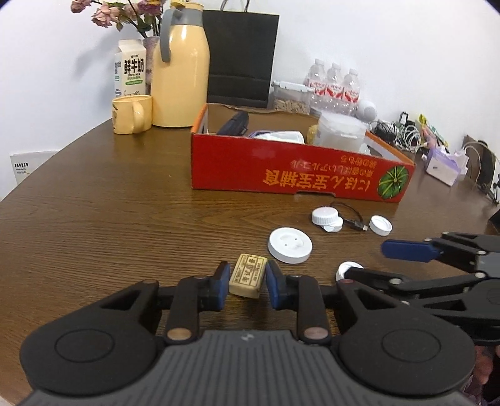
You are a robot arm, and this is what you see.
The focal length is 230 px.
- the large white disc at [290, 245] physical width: 40 mm
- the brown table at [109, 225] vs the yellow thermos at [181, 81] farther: the yellow thermos
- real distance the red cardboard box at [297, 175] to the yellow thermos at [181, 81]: 354 mm
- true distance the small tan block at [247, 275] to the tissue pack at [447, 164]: 657 mm
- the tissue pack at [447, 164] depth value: 462 mm
